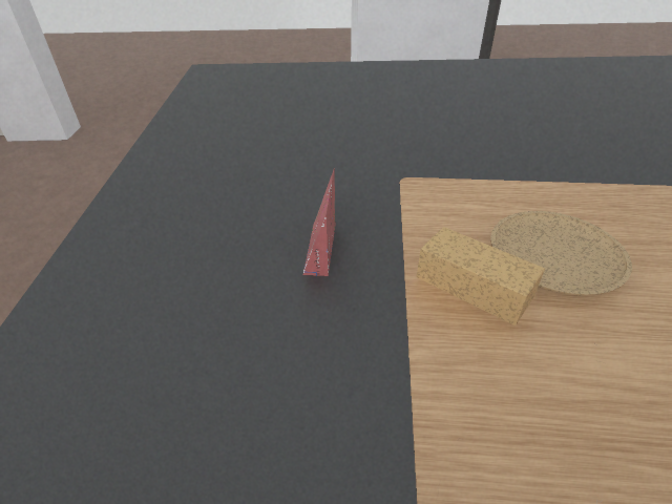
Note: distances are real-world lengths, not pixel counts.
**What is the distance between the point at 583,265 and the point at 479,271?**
Roughly 0.14 m.

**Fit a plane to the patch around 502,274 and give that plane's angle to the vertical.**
Roughly 90 deg.

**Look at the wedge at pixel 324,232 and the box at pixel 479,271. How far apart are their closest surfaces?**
Roughly 0.09 m.

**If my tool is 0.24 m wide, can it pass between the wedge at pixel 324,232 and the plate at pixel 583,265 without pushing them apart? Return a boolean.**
False

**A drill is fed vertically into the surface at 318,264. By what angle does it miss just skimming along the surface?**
Roughly 0 deg.

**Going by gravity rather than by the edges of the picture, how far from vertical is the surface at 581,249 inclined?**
Roughly 90 deg.

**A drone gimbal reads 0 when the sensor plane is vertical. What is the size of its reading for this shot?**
Roughly 40 deg.

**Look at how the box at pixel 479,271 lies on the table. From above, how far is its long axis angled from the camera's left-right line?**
Roughly 39 deg.

